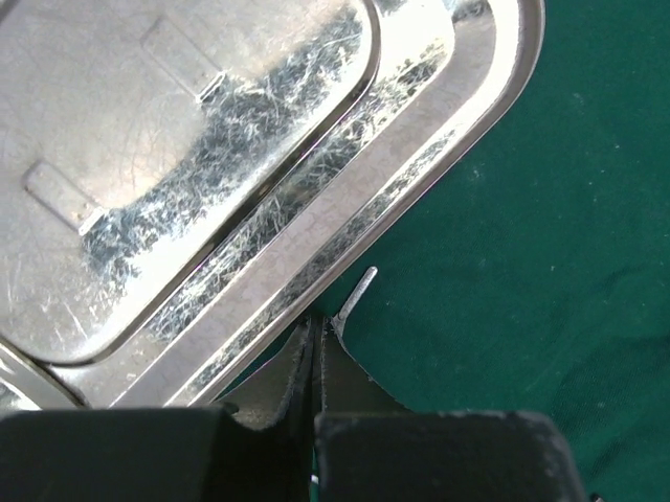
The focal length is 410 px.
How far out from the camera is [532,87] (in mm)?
139

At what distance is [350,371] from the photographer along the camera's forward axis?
9.3cm

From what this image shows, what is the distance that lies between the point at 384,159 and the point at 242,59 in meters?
0.057

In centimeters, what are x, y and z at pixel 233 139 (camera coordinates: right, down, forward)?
(-3.6, -3.9, 13.7)

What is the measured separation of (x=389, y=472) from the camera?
0.031 m

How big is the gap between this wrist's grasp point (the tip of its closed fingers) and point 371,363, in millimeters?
28

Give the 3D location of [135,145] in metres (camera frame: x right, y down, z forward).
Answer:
(-0.070, -0.037, 0.136)

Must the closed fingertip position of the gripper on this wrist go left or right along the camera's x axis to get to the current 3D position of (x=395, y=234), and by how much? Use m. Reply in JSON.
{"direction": "right", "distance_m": 0.028}

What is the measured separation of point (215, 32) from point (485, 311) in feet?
0.446

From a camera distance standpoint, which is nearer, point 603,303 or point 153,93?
point 153,93

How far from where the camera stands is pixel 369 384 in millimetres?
86

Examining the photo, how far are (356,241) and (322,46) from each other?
0.215ft

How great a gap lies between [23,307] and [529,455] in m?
0.176

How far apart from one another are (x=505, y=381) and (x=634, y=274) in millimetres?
64

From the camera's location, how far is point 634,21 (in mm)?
133

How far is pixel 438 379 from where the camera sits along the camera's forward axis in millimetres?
162

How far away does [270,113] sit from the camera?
0.447 ft

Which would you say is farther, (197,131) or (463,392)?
(463,392)

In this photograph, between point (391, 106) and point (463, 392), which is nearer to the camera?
point (391, 106)

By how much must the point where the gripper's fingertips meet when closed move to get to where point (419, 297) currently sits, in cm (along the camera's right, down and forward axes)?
(3.8, -0.8, 0.7)

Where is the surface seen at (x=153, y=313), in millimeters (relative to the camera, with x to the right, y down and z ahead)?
(-70, 22, 150)

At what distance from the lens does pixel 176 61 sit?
0.130 m

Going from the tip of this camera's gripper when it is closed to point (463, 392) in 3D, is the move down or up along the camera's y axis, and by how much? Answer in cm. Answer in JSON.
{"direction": "down", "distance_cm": 3.1}

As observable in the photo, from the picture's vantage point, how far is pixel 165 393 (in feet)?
0.495

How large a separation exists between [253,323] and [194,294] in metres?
0.024
